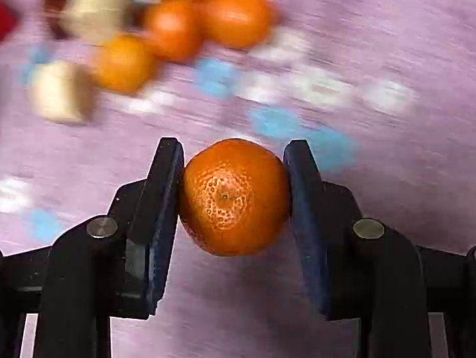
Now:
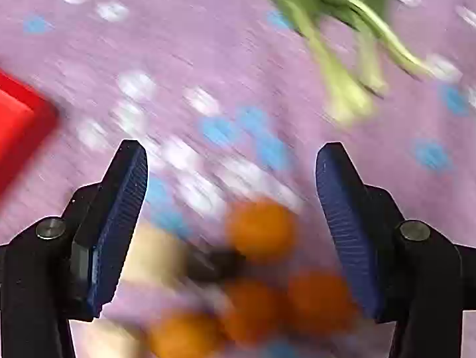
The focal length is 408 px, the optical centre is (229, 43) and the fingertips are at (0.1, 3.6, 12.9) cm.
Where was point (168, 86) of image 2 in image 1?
out of view
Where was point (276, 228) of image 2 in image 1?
out of view
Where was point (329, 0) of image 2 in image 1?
out of view
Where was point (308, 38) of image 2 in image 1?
out of view
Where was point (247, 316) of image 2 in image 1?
[179, 36]
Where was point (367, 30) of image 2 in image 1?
out of view
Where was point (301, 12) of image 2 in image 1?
out of view
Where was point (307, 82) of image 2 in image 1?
out of view
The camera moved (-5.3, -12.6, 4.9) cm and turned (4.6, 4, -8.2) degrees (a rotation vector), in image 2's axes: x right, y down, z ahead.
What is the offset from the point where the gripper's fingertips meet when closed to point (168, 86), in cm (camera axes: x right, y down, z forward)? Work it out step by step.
Same point in image 1: out of view, so can't triangulate
Estimated depth ≈ 29.0 cm
Right of the camera = (x - centre x) × depth / focal length = (168 - 229) × 29.0 / 408 = -4.3 cm
Down from the camera = (y - centre y) × depth / focal length = (86 - 43) × 29.0 / 408 = 3.1 cm
From the fingertips = (right, down, depth) - fingertips = (-4.3, 3.1, 29.0) - (0.1, 3.6, 12.9) = (-4.4, -0.5, 16.1) cm
Is that point where the fingertips would close? no
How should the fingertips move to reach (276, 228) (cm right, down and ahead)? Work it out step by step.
Same point in image 1: out of view, so can't triangulate
Estimated depth ≈ 18.8 cm
Right of the camera ≈ 2.3 cm
Down from the camera ≈ 9.2 cm
From the fingertips = (right, down, depth) - fingertips = (2.3, 9.2, 18.8) - (0.1, 3.6, 12.9) = (2.2, 5.6, 5.9) cm
Is that point where the fingertips would close? no
